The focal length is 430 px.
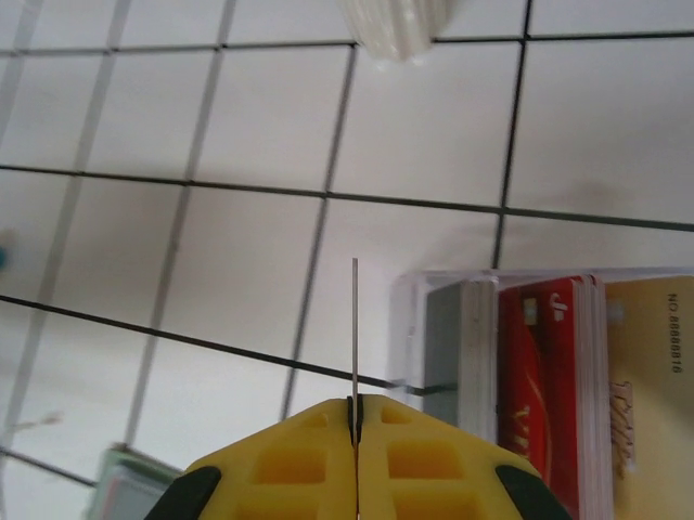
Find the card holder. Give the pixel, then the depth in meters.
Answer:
[127, 482], 0.250 meters

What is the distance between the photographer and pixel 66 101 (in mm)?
332

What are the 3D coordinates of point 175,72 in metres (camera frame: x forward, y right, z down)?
(0.306, -0.123, -0.139)

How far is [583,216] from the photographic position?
213 mm

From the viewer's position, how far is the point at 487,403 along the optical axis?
0.159 metres

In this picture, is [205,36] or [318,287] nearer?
[318,287]

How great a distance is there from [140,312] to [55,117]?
7.17 inches

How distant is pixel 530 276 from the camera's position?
210 mm

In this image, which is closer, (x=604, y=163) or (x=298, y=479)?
(x=298, y=479)

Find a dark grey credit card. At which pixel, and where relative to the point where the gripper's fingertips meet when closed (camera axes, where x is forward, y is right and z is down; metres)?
(354, 325), offset (0.134, 0.002, -0.002)

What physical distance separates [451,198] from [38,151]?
318 millimetres

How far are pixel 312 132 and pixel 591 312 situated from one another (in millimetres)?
187

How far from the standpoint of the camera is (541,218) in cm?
21.9

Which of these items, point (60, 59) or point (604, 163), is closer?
point (604, 163)

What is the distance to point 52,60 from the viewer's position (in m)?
0.345

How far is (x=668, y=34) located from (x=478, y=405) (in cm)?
21.3

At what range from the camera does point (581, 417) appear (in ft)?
0.461

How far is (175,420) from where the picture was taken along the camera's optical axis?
0.258 m

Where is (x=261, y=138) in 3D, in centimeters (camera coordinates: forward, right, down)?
(27.5, -5.4, -8.1)
